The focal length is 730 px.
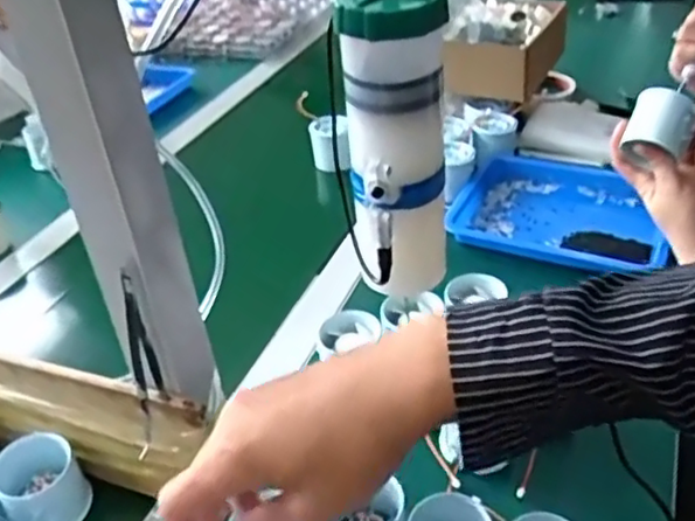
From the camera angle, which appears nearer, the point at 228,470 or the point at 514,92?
the point at 228,470

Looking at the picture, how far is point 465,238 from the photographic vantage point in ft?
2.444

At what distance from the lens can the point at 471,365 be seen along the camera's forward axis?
33.9 cm

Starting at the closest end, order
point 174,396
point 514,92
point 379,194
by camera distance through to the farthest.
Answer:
1. point 379,194
2. point 174,396
3. point 514,92

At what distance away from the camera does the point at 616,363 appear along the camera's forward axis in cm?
32.9

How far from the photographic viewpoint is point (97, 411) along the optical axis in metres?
0.508

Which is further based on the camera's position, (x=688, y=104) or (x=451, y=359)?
(x=688, y=104)

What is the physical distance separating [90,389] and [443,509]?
0.799 ft

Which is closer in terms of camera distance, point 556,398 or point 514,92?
point 556,398

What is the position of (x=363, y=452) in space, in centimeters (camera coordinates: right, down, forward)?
(0.8, 8.9, 34.7)

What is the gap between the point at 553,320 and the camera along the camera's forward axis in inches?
13.37

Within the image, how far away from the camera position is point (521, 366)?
33.2cm

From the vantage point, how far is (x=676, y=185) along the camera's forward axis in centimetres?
59.3

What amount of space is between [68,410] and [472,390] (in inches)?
12.39

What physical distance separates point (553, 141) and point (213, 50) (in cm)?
70.1

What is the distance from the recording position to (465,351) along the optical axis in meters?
0.344

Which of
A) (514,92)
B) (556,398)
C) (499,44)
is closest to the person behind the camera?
(556,398)

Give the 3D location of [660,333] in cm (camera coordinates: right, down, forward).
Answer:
(14.4, 3.3, 33.4)

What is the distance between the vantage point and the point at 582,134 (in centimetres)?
88.6

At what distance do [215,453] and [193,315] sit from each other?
0.129 m

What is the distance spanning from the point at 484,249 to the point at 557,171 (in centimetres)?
16.6

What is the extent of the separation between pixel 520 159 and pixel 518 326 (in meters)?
0.562

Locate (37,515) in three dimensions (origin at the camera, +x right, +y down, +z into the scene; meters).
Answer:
(-0.210, 0.173, 0.518)
